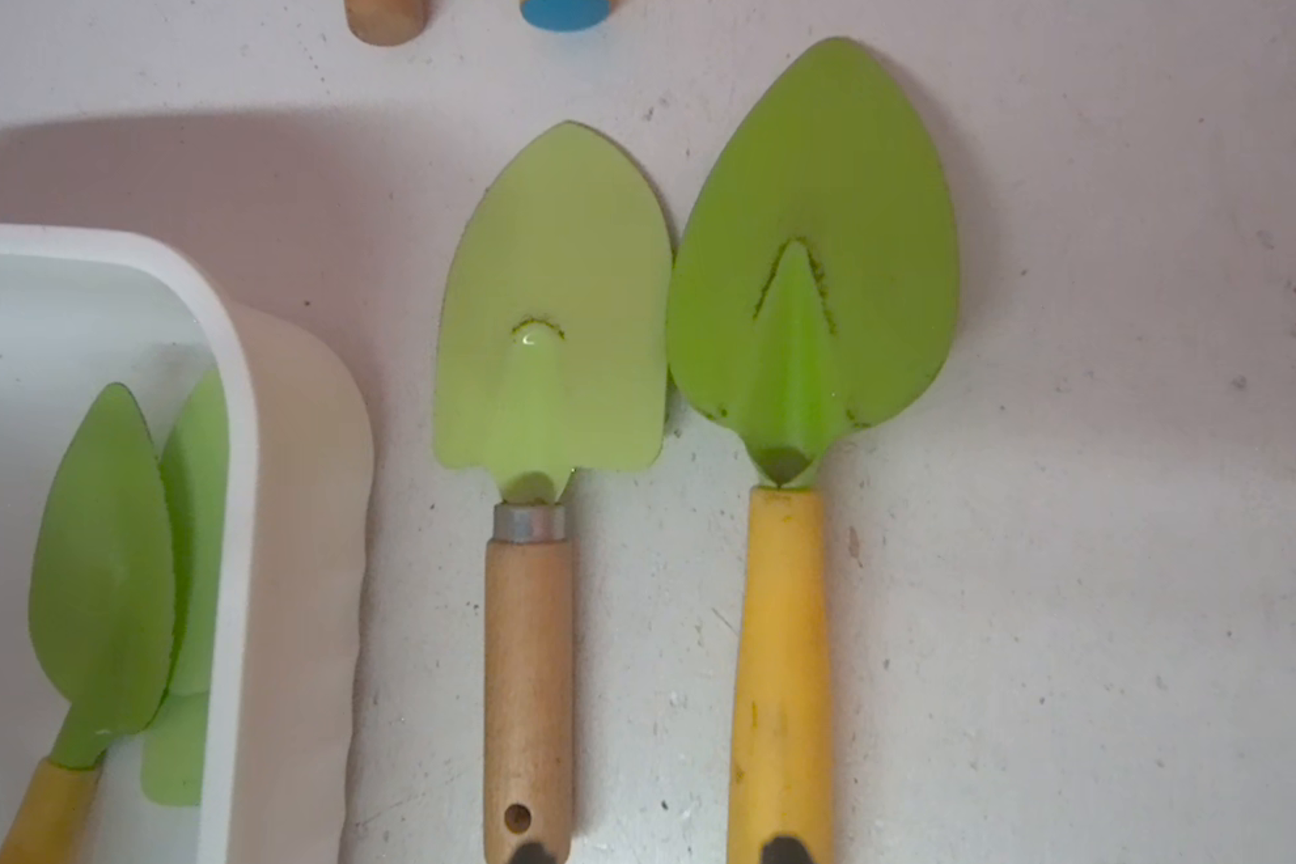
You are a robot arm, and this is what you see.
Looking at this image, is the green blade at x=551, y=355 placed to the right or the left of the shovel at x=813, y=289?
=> left
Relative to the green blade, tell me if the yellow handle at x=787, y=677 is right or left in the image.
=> right
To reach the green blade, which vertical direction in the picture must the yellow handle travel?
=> up
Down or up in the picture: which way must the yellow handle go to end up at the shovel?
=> up
